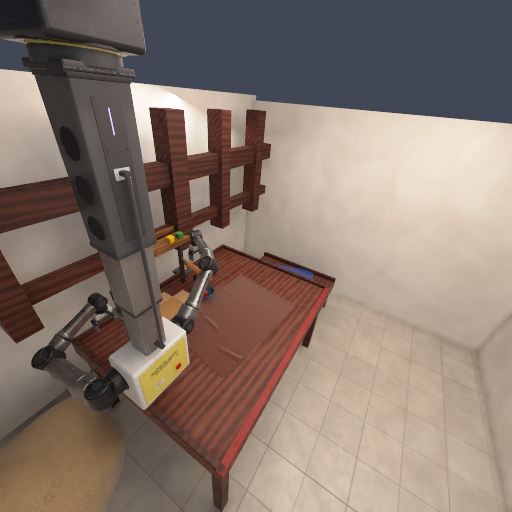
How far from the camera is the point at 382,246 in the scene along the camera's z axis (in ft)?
9.21

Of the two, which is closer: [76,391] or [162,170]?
[76,391]

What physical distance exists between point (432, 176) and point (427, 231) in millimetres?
547

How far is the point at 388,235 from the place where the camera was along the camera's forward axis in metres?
2.72

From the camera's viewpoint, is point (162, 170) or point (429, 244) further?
point (429, 244)

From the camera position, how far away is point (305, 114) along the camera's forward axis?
263.6cm

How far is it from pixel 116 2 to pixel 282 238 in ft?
10.02

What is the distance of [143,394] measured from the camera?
109.3 centimetres

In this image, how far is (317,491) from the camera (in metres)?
1.68

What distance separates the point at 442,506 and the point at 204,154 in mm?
3122

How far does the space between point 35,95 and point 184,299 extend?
1526 mm

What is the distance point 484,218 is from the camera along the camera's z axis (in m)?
2.23

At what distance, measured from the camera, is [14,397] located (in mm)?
1731

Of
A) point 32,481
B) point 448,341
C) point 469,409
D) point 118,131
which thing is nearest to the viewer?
point 118,131

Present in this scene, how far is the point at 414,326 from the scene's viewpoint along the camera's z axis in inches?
118.85

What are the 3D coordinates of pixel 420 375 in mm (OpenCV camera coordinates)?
(1657, 1203, 2474)

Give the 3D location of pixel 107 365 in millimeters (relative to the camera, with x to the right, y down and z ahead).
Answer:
(-892, 658, 1476)

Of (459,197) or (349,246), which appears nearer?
(459,197)

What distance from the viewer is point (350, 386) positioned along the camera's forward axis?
91.45 inches

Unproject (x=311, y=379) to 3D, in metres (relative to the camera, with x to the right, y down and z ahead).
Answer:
(0.532, 1.183, 2.353)

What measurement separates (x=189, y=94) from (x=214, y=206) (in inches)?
38.33

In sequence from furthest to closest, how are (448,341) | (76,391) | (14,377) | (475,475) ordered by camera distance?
(448,341), (475,475), (14,377), (76,391)

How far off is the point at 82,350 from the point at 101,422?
0.46m
